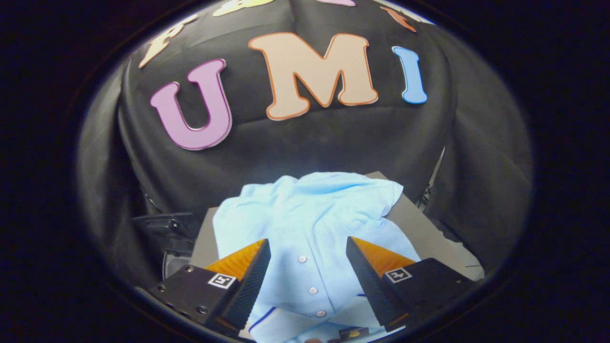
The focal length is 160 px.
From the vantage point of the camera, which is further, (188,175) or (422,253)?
(188,175)

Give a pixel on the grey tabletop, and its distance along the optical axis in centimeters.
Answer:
(429, 228), 16.0 centimeters

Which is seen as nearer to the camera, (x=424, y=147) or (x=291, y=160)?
(x=291, y=160)

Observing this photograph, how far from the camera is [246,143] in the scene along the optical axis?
1.397 ft

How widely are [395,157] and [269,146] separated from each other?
1.535ft

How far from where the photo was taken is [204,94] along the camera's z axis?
11.26 inches

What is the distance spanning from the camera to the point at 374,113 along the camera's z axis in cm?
42.1

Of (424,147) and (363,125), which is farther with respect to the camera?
(424,147)

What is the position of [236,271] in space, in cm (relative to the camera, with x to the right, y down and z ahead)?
(-5.0, 7.3, 7.9)

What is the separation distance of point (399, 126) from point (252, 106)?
1.593 feet

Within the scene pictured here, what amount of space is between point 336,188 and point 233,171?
0.390 meters

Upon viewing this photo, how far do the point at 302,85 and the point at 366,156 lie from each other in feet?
1.117

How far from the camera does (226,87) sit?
0.295 metres

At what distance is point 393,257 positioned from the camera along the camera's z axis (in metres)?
0.091

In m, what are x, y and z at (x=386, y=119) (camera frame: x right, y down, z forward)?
(0.257, -0.224, 0.441)

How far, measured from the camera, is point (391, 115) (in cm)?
43.4

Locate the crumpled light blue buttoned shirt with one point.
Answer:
(305, 214)

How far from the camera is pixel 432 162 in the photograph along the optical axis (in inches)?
24.37

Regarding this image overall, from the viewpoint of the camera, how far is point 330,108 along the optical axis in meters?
0.391
